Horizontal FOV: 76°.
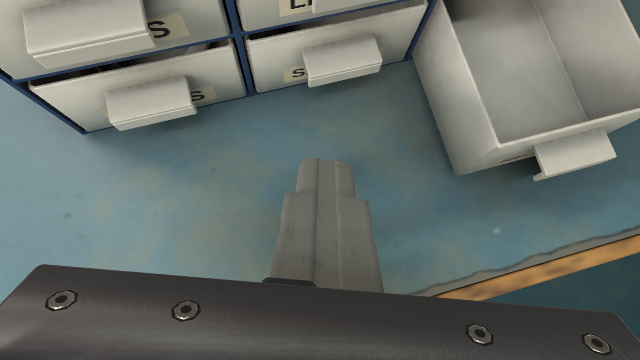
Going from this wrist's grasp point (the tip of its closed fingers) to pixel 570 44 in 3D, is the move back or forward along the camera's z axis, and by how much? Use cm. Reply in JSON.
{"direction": "forward", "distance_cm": 8.5}

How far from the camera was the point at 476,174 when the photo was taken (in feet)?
0.802

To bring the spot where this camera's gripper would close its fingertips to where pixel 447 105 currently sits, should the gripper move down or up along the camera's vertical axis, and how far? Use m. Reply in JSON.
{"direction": "up", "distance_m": 0.042}

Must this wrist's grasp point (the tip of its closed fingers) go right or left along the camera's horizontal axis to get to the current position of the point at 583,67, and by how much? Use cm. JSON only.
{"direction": "right", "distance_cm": 15.6}

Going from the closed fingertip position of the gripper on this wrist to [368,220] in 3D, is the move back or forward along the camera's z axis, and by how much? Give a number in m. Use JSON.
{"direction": "back", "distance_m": 0.041}

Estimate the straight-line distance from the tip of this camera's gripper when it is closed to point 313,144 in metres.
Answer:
0.083

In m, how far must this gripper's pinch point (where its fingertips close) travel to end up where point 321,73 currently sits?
0.071

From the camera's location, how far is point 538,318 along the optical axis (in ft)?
0.246

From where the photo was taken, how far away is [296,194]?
0.431 ft

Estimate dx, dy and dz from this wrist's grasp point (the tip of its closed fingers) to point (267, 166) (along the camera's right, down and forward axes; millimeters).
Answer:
(-33, -8, 75)

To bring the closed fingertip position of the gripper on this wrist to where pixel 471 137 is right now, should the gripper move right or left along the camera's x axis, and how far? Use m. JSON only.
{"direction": "right", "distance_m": 0.076}

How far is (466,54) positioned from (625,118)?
0.309ft

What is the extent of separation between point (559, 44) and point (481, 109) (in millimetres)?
111

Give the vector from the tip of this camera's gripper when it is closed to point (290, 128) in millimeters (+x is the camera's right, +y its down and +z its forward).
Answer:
(-20, -32, 82)

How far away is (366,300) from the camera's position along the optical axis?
0.075 metres

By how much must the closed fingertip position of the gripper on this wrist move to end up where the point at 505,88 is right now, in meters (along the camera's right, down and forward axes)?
(0.114, -0.057, 0.090)

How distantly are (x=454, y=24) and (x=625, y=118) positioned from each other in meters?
0.113

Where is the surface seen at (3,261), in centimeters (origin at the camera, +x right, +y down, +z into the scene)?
(-17.0, 4.4, 21.9)

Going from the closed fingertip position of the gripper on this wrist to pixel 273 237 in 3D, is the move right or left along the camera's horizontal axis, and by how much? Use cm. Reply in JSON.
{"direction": "left", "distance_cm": 2.8}

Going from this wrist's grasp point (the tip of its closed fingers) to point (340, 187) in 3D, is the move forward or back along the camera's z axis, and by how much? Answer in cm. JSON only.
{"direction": "back", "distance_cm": 2.5}
